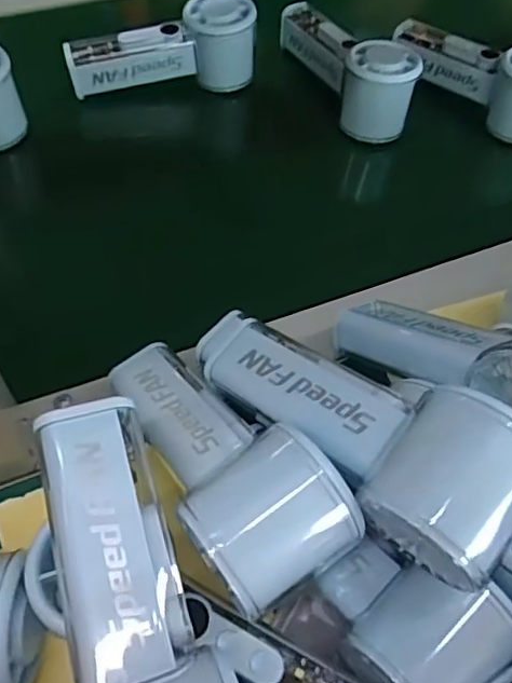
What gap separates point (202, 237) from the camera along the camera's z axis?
0.592 m

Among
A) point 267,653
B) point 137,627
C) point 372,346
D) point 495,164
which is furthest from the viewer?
point 495,164

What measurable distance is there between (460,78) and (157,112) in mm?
261

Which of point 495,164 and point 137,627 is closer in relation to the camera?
point 137,627

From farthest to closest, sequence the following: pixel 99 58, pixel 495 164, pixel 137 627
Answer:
pixel 495 164 > pixel 99 58 > pixel 137 627

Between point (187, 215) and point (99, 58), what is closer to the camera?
point (99, 58)

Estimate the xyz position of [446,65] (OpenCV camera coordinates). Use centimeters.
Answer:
(16.1, -23.3, 51.9)

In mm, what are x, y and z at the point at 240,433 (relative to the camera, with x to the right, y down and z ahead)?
(-7, 41, 275)

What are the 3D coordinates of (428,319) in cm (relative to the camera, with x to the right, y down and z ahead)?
(9.2, -1.2, 33.0)

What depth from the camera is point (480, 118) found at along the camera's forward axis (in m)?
0.521

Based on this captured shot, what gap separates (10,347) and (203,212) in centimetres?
21.6

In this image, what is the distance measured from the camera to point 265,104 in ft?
1.811

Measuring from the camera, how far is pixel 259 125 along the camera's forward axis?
56.0cm

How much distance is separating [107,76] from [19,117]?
78 millimetres

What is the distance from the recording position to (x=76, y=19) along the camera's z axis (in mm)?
620

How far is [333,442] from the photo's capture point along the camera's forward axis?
0.837 feet

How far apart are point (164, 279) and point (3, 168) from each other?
173 mm

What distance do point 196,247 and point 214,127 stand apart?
112mm

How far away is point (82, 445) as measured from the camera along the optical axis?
234mm

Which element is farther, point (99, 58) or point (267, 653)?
point (99, 58)

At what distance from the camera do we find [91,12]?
62.6 centimetres

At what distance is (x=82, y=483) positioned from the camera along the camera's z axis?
0.746 ft

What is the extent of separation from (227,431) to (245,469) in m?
0.037
